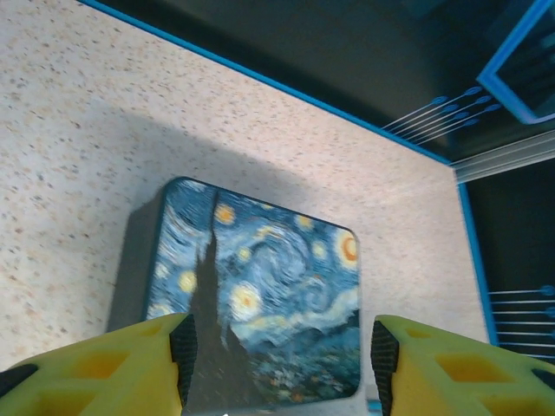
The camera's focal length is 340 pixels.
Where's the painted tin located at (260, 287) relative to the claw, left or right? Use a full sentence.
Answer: The painted tin located at (260, 287) lies to the gripper's left.
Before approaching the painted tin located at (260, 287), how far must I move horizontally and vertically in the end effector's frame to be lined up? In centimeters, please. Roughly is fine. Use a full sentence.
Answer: To line the gripper up with the painted tin located at (260, 287) in its own frame, it should move 1 cm left and 7 cm down.
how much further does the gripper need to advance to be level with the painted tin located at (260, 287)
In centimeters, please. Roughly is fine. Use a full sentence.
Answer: The forward distance from the fingertips along the gripper's pointing direction to the painted tin located at (260, 287) is 10 cm.
